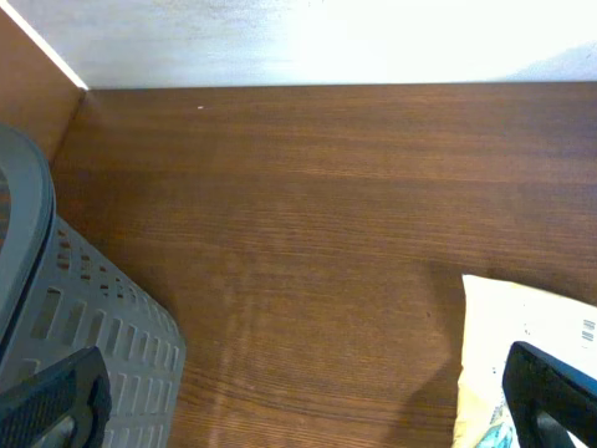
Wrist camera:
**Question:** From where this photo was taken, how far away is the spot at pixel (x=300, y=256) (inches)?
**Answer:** roughly 18.2 inches

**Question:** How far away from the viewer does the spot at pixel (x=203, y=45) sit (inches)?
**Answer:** roughly 21.4 inches

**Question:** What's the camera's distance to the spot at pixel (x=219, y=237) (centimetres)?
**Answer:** roughly 49.4 centimetres

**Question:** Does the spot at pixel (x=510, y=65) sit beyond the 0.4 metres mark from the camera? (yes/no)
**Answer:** yes

